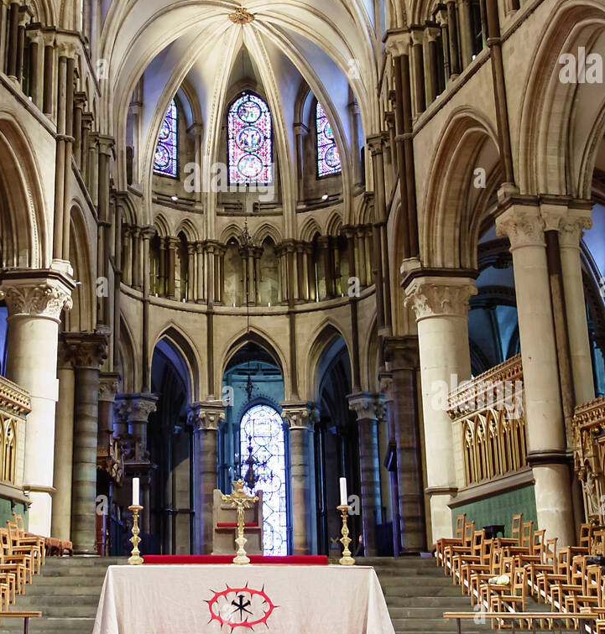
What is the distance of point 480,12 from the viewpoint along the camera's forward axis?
843 inches

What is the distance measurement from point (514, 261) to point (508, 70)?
320 centimetres

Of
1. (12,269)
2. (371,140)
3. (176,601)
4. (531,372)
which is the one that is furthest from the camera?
(371,140)

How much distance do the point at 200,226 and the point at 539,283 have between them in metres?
19.4

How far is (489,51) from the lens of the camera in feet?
65.2

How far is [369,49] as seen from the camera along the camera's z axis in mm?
29187

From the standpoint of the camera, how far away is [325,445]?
3991 cm

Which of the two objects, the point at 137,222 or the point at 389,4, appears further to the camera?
the point at 137,222

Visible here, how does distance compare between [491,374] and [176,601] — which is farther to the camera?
[491,374]

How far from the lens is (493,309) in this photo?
1422 inches

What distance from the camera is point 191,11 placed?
3389cm

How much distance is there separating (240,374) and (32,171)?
65.8 feet

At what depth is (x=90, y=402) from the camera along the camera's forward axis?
27104mm

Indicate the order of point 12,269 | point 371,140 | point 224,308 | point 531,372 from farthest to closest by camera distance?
point 224,308
point 371,140
point 12,269
point 531,372

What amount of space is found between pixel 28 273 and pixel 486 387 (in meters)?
8.75

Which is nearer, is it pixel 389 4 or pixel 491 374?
pixel 491 374

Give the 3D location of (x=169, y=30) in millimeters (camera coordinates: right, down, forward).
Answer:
(-3871, -8384, 33803)

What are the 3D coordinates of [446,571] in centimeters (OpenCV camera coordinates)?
(217, 383, 1839)

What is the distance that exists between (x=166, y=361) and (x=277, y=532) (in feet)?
22.3

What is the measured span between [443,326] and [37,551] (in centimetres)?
900

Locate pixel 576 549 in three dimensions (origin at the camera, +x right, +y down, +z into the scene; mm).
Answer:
(3710, 3149, 16633)

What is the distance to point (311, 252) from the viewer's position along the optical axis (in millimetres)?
36550

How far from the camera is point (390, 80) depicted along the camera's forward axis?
1041 inches
